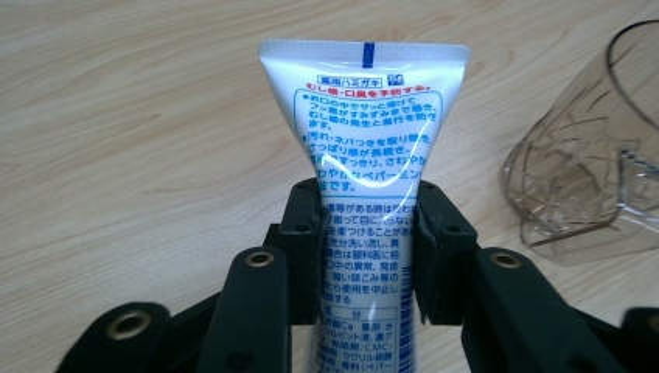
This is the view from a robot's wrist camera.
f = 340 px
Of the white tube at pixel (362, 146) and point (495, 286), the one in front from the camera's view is point (495, 286).
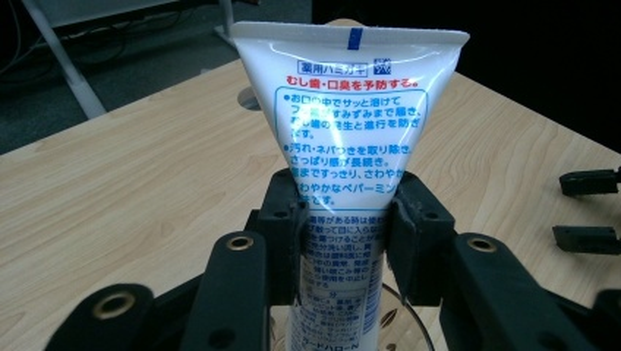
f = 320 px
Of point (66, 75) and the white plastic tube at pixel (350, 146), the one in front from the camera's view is the white plastic tube at pixel (350, 146).
